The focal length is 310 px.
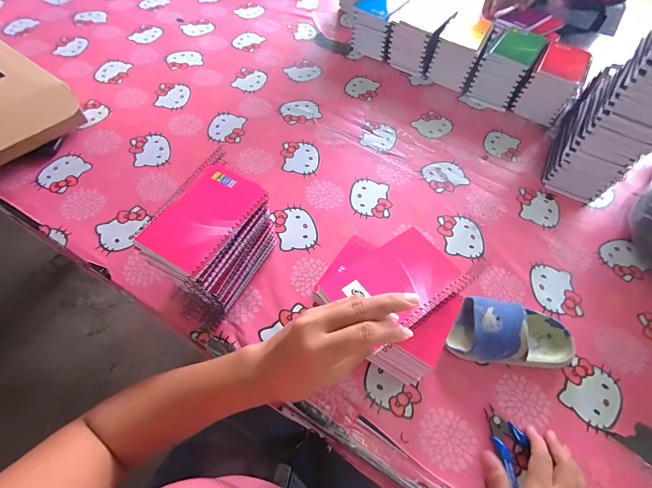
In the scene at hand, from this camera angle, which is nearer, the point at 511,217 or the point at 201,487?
the point at 201,487

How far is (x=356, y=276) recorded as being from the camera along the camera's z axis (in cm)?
30.6

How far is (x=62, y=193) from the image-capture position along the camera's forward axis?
0.523 m

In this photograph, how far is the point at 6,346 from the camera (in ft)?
3.990

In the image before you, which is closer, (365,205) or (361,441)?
(361,441)

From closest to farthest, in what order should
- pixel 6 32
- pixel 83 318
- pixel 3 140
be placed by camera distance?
pixel 3 140
pixel 6 32
pixel 83 318

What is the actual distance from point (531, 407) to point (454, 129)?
515mm

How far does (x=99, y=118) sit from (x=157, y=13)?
396mm

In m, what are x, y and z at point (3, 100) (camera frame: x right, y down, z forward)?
(-0.537, -0.239, 0.515)

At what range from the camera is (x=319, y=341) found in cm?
22.2

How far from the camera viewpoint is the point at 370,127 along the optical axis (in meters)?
0.638

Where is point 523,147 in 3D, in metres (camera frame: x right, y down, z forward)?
(0.401, -0.195, 0.629)

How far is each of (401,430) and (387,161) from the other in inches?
17.33

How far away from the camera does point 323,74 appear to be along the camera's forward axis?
2.352 ft

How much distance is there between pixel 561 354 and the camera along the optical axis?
0.410 m

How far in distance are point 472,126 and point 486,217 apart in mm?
236

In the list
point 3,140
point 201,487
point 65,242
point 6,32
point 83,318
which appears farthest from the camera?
point 83,318

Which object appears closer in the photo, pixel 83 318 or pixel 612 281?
pixel 612 281

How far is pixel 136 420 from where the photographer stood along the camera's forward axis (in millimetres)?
279

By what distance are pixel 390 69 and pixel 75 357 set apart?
164.1 centimetres

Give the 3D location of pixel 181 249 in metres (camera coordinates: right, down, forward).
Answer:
(-0.152, 0.006, 0.326)

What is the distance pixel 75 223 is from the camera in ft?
1.621

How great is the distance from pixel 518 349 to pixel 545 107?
0.538 metres
